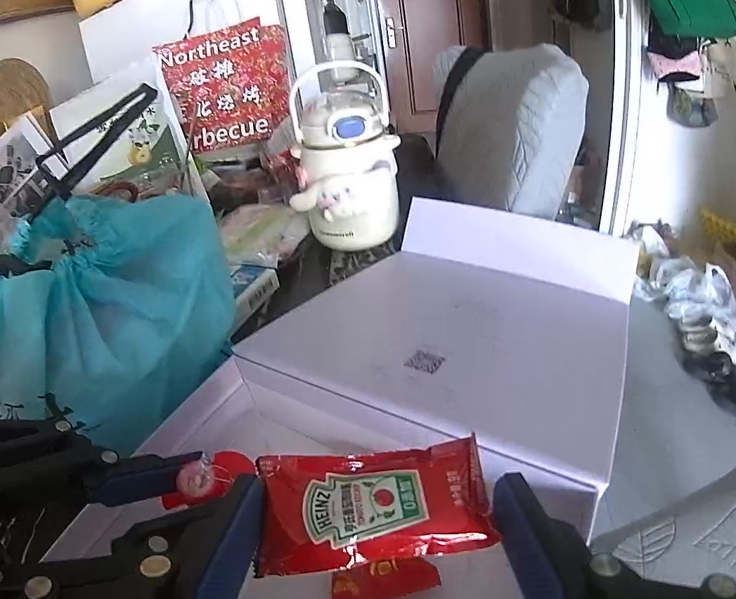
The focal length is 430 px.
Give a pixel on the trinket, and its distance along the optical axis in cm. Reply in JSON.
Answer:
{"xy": [199, 479], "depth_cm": 15.5}

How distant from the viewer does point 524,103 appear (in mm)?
320

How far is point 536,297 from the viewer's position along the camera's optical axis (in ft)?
1.07

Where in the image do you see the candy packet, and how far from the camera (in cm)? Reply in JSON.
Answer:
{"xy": [386, 584], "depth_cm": 17.1}

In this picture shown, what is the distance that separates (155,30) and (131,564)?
0.97m

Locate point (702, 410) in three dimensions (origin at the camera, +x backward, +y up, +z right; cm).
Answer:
(-100.9, -29.7, 103.5)

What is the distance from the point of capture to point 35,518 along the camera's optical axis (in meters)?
0.23

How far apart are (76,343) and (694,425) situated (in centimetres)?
140.6

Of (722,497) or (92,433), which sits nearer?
(92,433)

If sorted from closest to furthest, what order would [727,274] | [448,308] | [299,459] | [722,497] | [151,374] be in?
[299,459] < [151,374] < [448,308] < [722,497] < [727,274]

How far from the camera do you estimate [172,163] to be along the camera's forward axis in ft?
1.97

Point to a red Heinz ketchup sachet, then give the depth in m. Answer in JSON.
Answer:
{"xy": [375, 514], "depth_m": 0.105}

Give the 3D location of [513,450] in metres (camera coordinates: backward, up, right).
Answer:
(-0.177, -0.066, 0.065)

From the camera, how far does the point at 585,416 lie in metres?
0.19

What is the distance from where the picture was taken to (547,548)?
2.86 inches

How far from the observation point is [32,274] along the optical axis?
0.18 m

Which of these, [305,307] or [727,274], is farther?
[727,274]

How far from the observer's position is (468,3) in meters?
2.99

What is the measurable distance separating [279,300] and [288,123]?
0.44 metres

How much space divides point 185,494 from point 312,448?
11.4 cm
